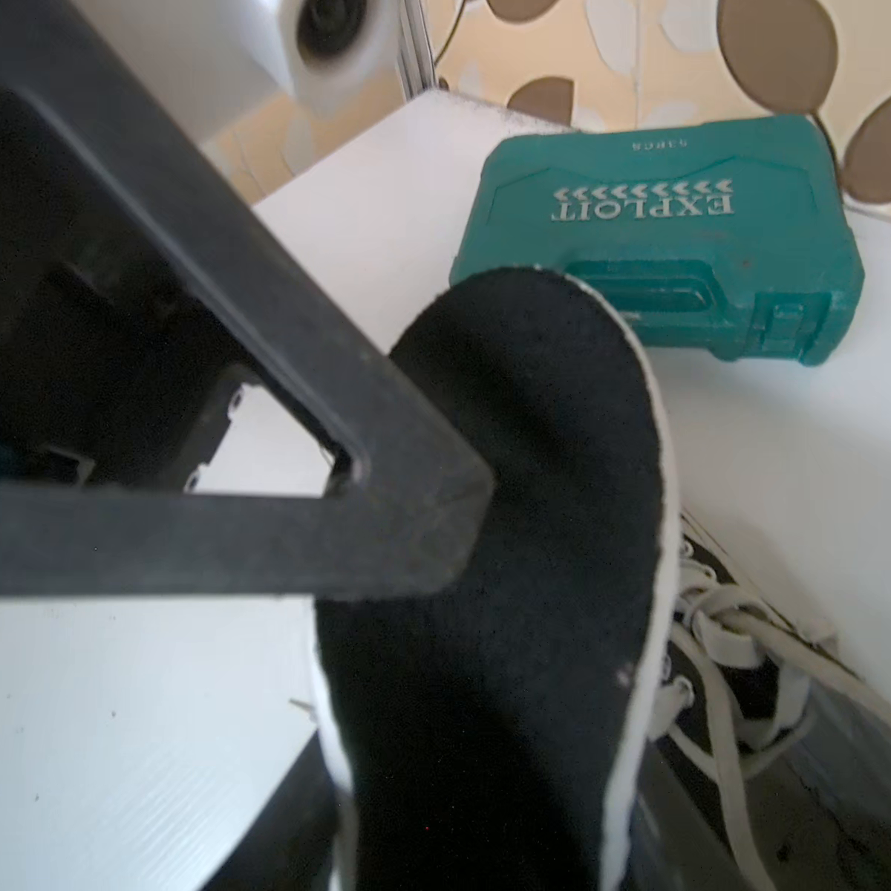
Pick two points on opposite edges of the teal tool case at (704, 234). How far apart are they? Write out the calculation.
True size: about 24.2 cm
Opposite edges: (469, 219), (855, 244)
Size in pixels = sqrt((855 - 469)^2 + (244 - 219)^2) = 387 px
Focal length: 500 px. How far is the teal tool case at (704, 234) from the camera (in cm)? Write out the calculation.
Distance from the camera = focal length * true size / size in pixels = 500 * 24.2 / 387 = 31.3 cm
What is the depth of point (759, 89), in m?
0.40
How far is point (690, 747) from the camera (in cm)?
15.9
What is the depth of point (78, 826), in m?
0.24
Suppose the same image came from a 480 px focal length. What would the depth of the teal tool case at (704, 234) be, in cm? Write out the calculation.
Distance from the camera = focal length * true size / size in pixels = 480 * 24.2 / 387 = 30.0 cm
